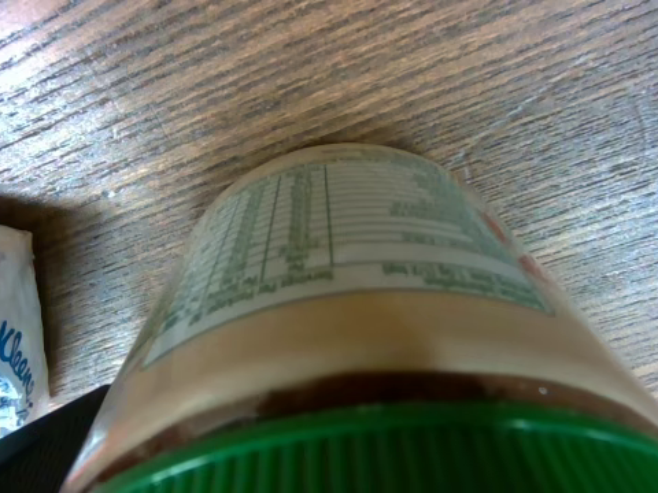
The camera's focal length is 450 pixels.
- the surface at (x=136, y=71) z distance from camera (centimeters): 8
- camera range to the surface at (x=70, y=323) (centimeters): 10
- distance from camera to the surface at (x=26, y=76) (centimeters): 8
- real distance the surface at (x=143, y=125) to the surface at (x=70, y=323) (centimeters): 5
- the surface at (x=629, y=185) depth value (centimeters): 9
